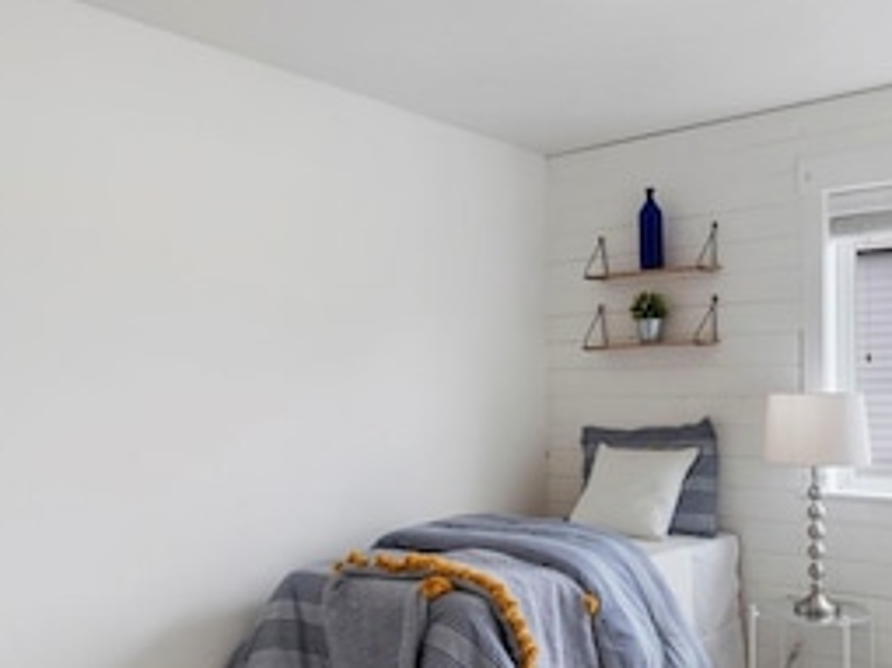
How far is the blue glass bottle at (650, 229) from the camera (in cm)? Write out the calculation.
Edge pixels: (649, 186), (652, 271)
Physical span ≈ 35.8 cm
Span in pixels = sqrt((652 - 649)^2 + (271 - 186)^2) = 85 px
Focal length ≈ 1020 px
Depth = focal length * physical span / span in pixels = 1020 * 35.8 / 85 = 429.6 cm
